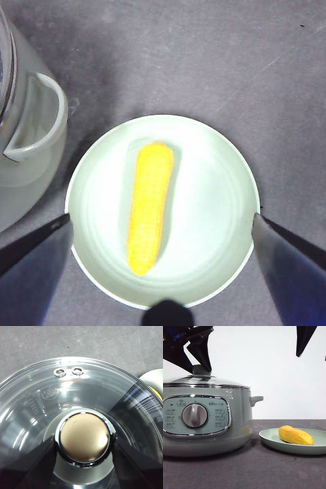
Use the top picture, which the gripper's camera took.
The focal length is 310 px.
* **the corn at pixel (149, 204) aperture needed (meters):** 0.034
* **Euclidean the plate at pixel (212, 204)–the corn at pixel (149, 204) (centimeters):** 7.5
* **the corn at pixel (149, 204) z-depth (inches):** 12.0
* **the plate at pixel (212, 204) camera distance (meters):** 0.337
